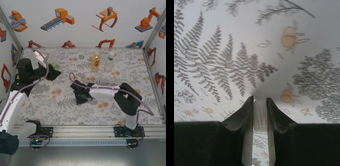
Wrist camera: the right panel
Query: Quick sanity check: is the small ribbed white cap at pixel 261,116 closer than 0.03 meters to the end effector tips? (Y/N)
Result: Y.
